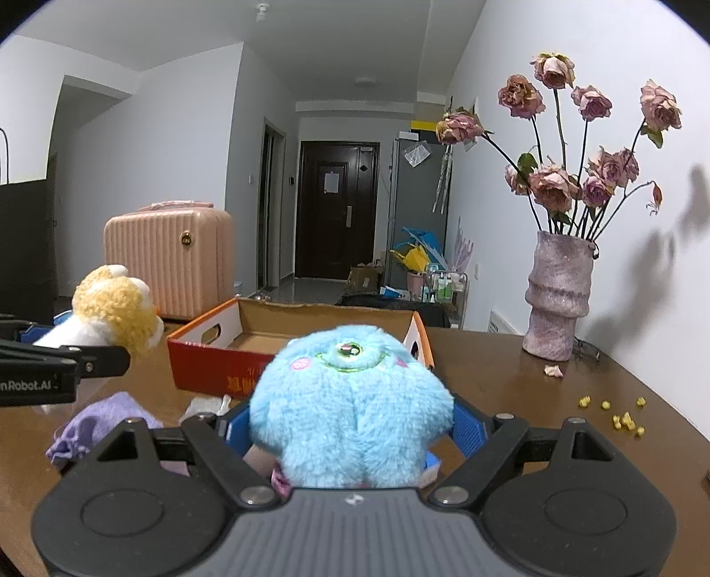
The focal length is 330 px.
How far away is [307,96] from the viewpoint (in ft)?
12.486

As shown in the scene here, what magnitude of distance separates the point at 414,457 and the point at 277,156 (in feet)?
14.475

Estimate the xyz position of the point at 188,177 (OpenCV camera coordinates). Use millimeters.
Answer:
(-1548, -1322, 2561)

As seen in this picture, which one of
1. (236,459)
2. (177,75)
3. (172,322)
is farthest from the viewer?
(177,75)

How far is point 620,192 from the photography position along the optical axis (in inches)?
21.26

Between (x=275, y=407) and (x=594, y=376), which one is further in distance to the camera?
(x=594, y=376)

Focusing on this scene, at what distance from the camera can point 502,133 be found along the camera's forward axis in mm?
1397

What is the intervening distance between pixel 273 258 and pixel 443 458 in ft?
13.118

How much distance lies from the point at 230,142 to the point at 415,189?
5.801 ft

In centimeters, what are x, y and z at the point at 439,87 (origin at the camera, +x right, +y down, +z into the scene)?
(91.1, -255.7, 288.7)

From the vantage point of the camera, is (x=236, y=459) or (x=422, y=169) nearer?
(x=236, y=459)

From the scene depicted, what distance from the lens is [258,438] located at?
4.36 inches

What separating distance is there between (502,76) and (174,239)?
68.89 inches

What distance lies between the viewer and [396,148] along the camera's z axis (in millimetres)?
2802

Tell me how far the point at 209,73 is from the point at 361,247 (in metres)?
3.268

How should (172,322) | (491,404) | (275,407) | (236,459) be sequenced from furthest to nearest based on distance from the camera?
(172,322) → (491,404) → (275,407) → (236,459)

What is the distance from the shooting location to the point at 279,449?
0.107m

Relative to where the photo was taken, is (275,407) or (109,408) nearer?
(275,407)

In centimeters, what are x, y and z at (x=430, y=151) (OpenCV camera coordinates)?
(69.8, -159.7, 277.2)

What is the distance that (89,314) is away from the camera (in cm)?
15.4

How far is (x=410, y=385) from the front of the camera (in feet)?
0.408

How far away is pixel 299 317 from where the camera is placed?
0.583 m

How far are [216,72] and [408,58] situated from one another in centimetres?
187.7
